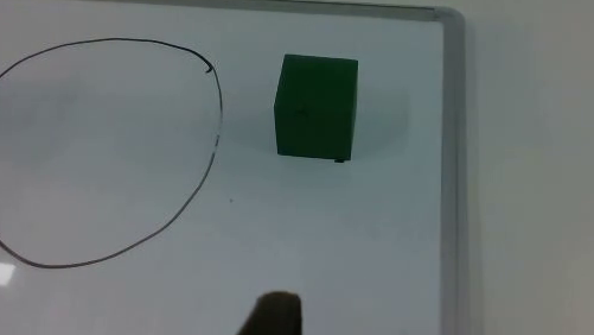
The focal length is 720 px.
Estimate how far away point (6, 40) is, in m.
0.570
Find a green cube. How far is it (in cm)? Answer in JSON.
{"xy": [317, 105], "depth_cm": 44.9}
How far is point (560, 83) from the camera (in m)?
0.538
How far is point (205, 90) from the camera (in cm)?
53.2
